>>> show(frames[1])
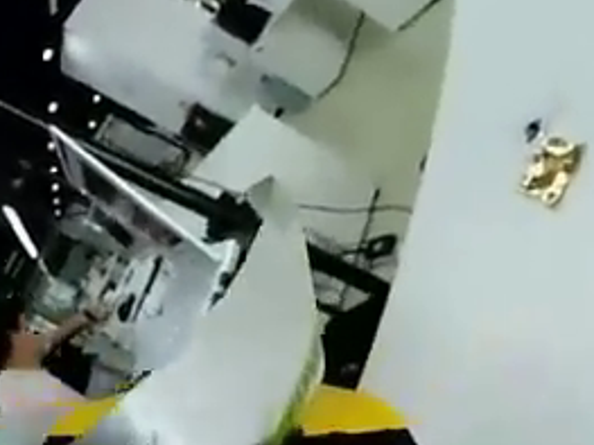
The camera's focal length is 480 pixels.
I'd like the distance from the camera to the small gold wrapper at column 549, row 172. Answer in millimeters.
Around 400 mm.
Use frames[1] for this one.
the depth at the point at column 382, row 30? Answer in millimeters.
Around 3336 mm.
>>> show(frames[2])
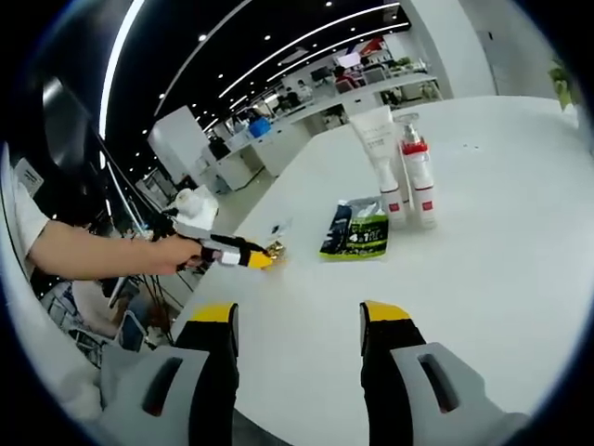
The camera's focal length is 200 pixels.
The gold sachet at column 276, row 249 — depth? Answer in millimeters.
Around 414 mm.
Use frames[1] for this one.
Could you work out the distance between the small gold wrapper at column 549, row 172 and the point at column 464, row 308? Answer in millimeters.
Around 149 mm.
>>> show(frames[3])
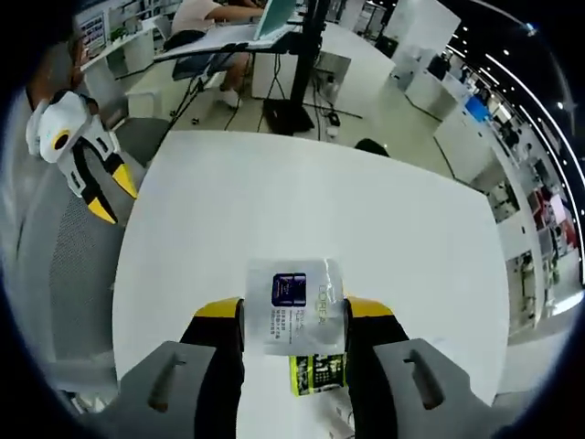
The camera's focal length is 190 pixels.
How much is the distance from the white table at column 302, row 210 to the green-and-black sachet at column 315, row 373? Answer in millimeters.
Around 256 mm.
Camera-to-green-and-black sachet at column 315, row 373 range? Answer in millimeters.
Around 202 mm.
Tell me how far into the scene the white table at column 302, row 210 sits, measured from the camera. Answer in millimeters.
Around 316 mm.
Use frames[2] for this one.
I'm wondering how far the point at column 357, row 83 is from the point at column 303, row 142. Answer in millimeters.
Around 2315 mm.
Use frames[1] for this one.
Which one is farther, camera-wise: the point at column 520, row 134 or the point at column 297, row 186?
The point at column 297, row 186.
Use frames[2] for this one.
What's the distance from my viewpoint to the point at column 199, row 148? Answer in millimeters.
Around 4085 mm.
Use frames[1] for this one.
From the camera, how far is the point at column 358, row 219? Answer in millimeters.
Around 2262 mm.
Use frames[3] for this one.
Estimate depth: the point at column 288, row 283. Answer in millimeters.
Around 118 mm.
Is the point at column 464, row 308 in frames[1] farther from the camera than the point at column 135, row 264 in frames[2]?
Yes.
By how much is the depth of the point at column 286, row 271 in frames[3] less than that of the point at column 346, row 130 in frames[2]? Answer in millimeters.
747 mm.
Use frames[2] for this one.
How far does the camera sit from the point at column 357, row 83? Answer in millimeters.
Around 3419 mm.
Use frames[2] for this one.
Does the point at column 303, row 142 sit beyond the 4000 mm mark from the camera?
No.
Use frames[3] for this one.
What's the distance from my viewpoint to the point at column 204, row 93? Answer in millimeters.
Around 1521 mm.
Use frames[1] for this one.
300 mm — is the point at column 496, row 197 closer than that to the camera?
No.
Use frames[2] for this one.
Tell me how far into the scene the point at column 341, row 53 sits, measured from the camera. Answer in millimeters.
Around 4143 mm.
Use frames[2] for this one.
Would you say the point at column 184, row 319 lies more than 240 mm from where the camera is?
Yes.
